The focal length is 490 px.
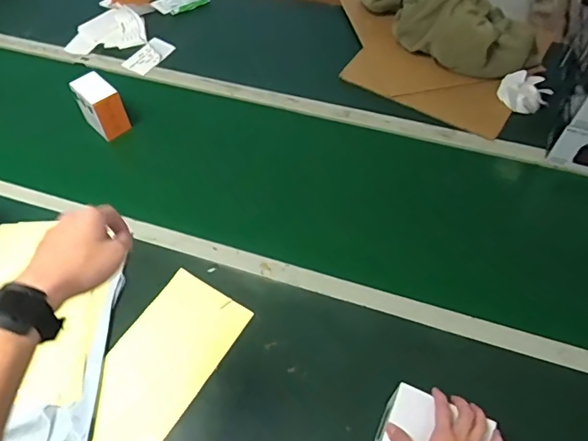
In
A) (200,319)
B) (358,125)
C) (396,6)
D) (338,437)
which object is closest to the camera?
(338,437)

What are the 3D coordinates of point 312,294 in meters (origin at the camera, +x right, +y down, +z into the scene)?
(0.032, 0.129, 0.858)

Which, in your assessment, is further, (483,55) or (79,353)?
(483,55)

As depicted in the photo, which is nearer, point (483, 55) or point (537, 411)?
point (537, 411)

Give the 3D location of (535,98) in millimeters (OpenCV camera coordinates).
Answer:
(523, -265, 1084)

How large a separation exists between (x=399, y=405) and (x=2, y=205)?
0.827m

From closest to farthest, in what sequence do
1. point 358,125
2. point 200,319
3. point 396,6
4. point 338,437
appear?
point 338,437 → point 200,319 → point 358,125 → point 396,6

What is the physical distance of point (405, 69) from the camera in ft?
3.937

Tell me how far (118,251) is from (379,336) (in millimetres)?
519

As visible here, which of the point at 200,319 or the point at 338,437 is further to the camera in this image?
the point at 200,319

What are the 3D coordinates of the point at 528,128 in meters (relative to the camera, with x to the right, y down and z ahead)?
(0.516, -0.204, 1.102)

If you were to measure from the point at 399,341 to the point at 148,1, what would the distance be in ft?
3.639

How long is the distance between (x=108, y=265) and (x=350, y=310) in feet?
1.689

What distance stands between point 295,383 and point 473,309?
2.318 feet

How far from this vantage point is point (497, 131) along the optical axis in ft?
3.504

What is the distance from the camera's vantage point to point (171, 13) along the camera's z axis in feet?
4.250

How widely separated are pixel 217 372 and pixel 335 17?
93.8cm

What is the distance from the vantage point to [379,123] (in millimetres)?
1059

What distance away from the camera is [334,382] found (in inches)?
30.79

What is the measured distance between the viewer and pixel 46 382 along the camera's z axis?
0.743 meters

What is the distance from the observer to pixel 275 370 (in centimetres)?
78.8

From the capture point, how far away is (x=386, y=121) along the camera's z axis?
1054mm

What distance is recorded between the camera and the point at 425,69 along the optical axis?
3.851 ft
